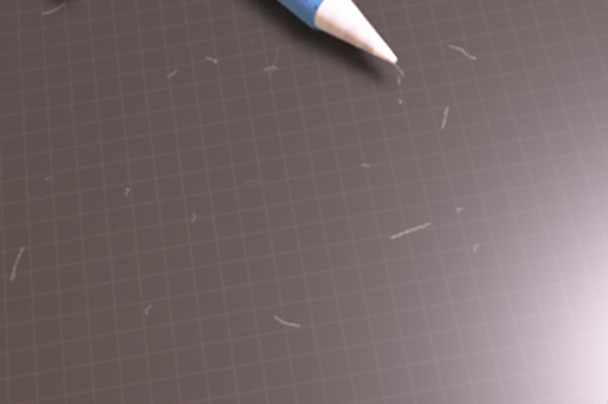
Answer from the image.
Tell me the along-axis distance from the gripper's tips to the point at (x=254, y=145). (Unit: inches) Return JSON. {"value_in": 8.9}
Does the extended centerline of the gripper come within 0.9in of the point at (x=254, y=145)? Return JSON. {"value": false}
